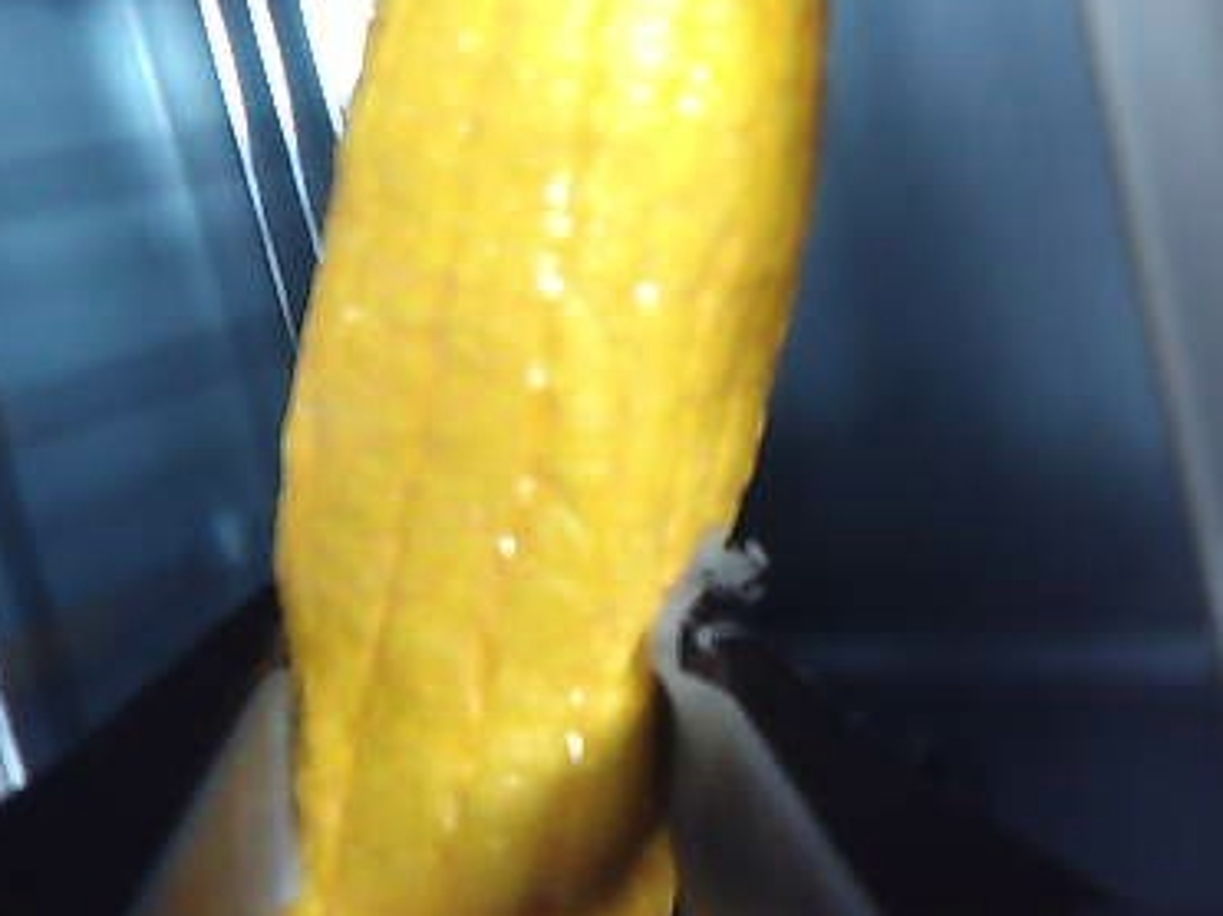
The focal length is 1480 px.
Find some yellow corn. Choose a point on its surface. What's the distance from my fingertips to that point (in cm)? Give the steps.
Where the fingertips would meet: pixel (483, 624), depth ≈ 13.4 cm
Yellow corn: pixel (571, 196), depth ≈ 10.4 cm
Ahead = object depth - fingertip depth = 10.4 - 13.4 = -3.0 cm
Right of the fingertips ≈ 0.6 cm
Down from the fingertips ≈ -3.6 cm
Total distance = √(ahead² + right² + down²) = √((-3.0)² + 0.6² + (-3.6)²) = 4.7 cm
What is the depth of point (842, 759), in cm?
9.8
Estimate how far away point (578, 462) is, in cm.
10.8
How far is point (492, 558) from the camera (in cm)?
10.9
